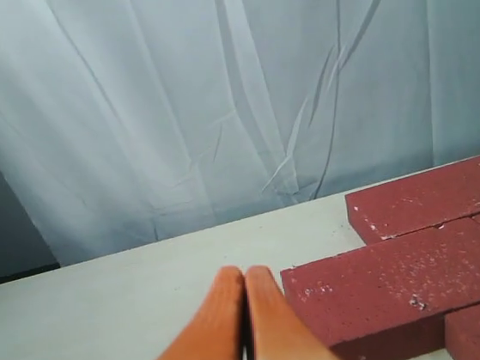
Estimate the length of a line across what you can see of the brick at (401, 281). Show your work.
Real size ≈ 12.8 cm
Opposite edges: (390, 241), (422, 353)
Size in pixels = √((422 - 390)² + (353 - 241)²) = 116 px
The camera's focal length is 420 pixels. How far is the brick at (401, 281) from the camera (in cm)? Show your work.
Distance = focal length · real size / size in pixels = 420 · 12.8 / 116 = 46.3 cm
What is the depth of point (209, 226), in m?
0.762
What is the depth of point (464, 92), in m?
0.702
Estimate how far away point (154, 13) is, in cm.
57.3
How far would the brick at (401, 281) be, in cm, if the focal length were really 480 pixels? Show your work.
Distance = focal length · real size / size in pixels = 480 · 12.8 / 116 = 53.0 cm
